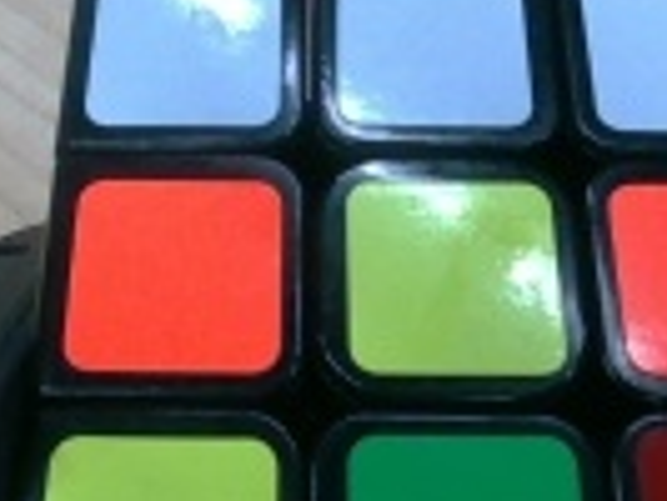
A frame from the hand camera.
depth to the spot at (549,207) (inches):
3
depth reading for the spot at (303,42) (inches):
3
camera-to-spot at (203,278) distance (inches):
3
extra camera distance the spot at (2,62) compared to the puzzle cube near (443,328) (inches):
3
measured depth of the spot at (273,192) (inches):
3
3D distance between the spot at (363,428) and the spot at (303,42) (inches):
1
